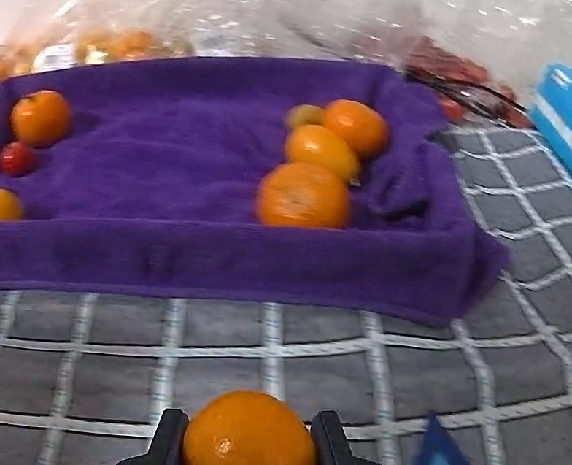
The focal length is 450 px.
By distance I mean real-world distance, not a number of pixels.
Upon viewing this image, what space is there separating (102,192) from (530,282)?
243mm

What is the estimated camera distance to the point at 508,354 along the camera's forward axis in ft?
0.560

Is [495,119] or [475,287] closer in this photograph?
[475,287]

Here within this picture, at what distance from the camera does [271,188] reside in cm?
20.6

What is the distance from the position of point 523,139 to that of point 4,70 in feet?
1.654

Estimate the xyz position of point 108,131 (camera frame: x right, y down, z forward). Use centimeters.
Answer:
(-12.7, -7.8, 30.6)

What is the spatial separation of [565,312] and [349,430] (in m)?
0.127

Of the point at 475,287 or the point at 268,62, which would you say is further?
the point at 268,62

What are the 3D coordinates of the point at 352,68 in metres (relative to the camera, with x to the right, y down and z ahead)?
(0.051, -0.125, 0.323)

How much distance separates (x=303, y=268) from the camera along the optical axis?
18.3 cm

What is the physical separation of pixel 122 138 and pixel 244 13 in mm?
148

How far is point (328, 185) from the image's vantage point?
0.202 meters

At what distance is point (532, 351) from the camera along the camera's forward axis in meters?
0.171

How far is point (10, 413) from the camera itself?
14.6 cm

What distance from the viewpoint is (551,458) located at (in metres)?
0.136

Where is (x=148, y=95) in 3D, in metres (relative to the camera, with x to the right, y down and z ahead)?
(-0.105, -0.111, 0.332)

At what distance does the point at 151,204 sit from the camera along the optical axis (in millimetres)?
240

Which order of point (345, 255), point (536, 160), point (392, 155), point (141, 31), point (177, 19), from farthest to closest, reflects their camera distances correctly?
point (141, 31), point (177, 19), point (536, 160), point (392, 155), point (345, 255)

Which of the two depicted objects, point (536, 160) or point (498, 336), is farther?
point (536, 160)

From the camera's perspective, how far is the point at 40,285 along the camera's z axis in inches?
7.57

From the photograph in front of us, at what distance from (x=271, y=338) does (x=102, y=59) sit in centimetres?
31.2

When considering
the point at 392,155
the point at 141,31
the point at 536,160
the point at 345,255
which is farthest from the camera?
the point at 141,31
